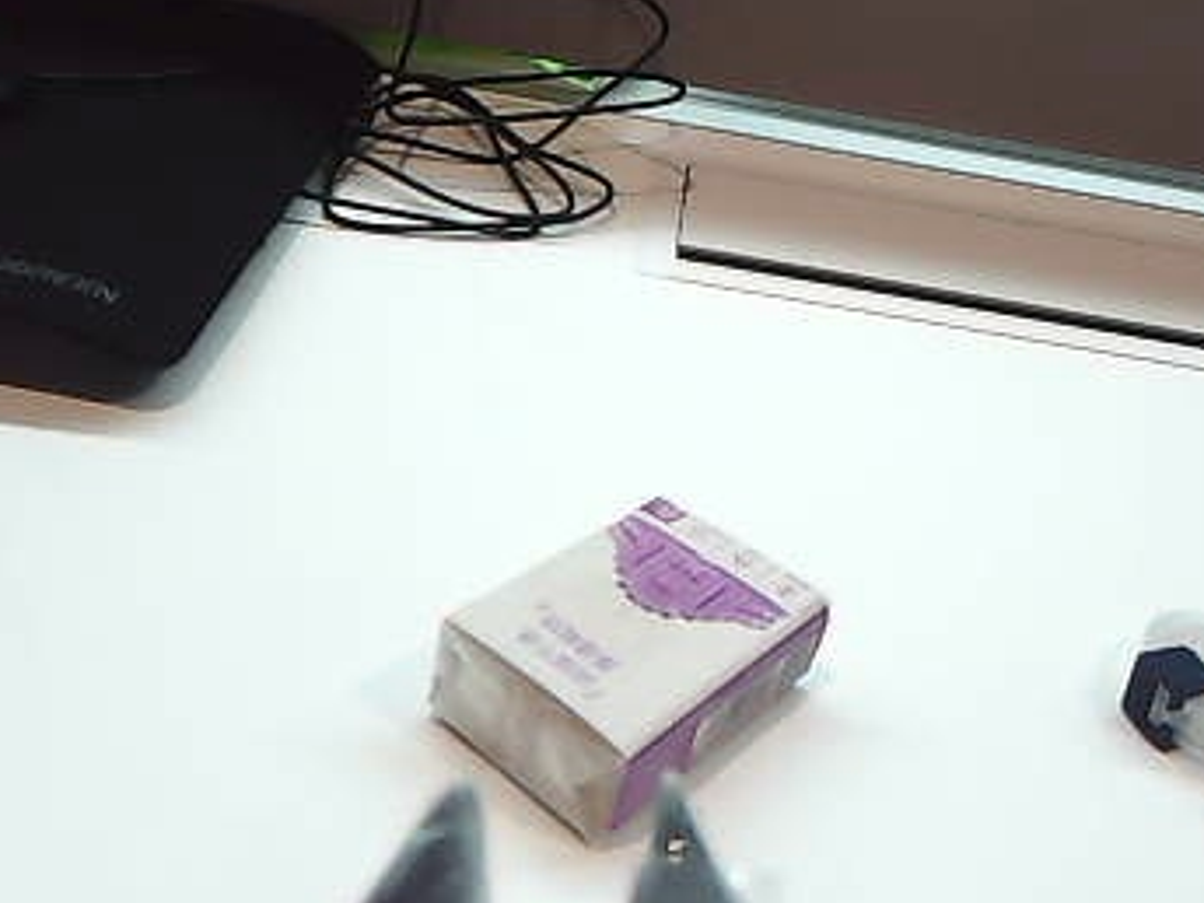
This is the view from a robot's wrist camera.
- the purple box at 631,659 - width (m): 0.076
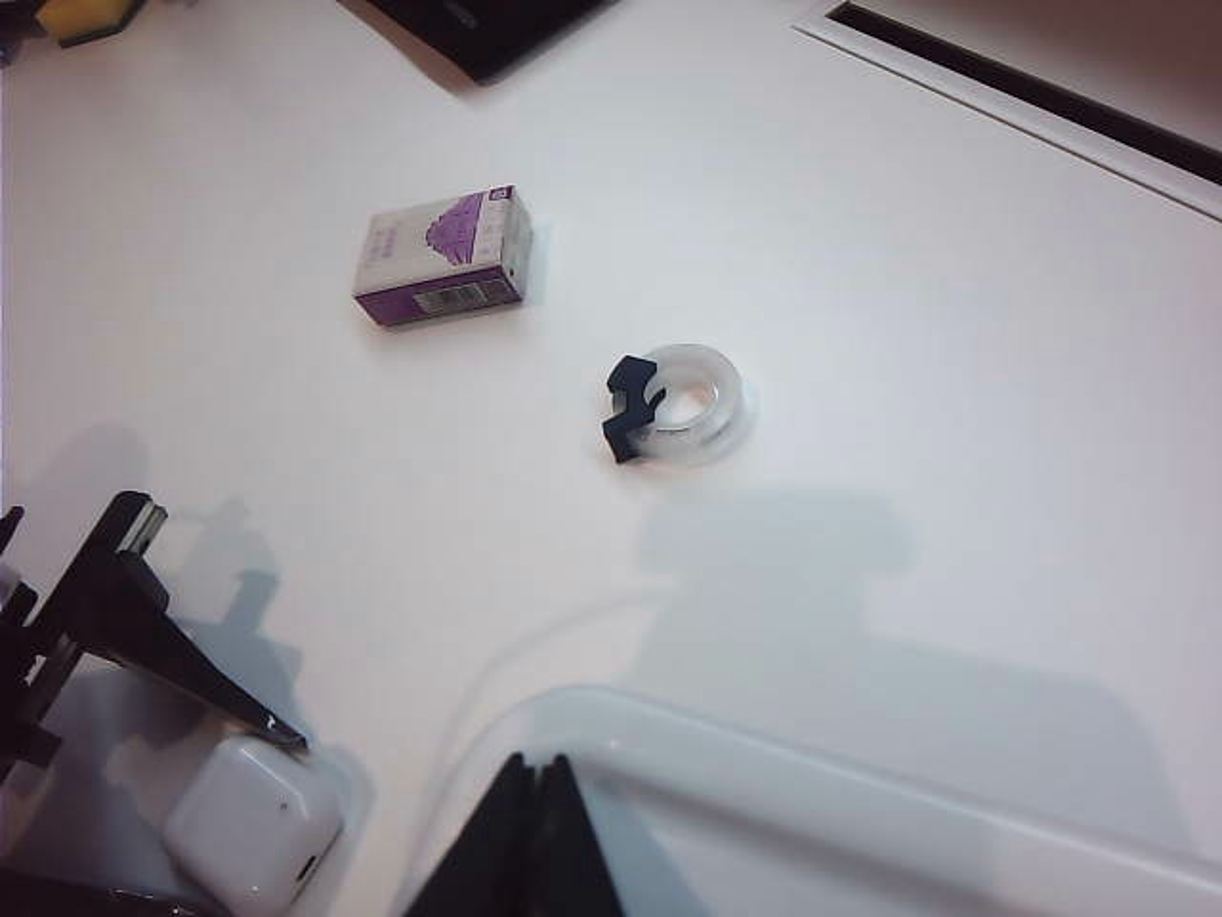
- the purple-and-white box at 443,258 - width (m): 0.056
